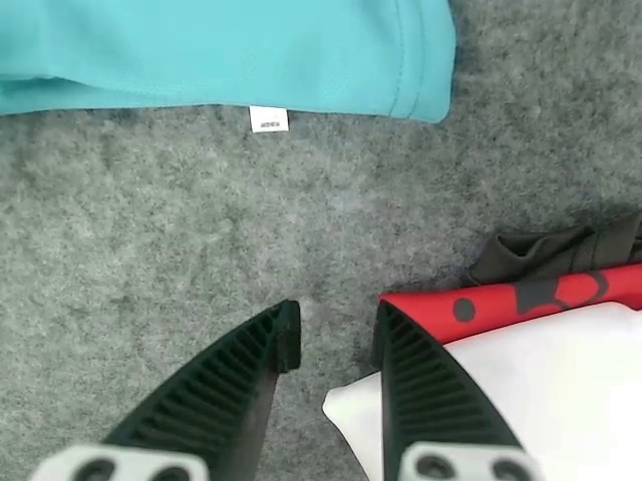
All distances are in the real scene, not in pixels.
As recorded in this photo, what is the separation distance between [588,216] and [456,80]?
3.22 inches

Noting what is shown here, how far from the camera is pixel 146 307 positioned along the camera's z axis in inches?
7.74

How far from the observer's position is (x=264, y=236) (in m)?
0.189

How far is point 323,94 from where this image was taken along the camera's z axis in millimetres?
144

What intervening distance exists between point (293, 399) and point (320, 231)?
83mm

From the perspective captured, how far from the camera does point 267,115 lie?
164mm

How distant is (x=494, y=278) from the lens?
0.184m

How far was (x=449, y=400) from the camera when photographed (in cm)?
9.2

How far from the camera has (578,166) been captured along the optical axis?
0.612 ft

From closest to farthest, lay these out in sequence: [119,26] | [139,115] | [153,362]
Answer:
1. [119,26]
2. [139,115]
3. [153,362]

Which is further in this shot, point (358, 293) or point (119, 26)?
point (358, 293)

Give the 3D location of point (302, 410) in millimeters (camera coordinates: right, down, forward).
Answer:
(-13, 81, 216)

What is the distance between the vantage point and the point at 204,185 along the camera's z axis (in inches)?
7.17

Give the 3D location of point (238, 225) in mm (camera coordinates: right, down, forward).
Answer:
(-38, -6, 188)

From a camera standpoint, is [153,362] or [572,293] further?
[153,362]

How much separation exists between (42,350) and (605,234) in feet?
0.788

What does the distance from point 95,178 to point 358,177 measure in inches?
4.10

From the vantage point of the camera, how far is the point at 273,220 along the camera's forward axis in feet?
0.615

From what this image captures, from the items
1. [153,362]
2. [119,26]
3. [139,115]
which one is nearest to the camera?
[119,26]

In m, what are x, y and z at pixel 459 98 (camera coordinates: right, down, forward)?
(0.050, -0.055, 0.176)

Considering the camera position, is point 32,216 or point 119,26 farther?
point 32,216

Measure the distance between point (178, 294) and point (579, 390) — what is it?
6.40 inches

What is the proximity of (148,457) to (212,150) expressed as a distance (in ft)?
0.417
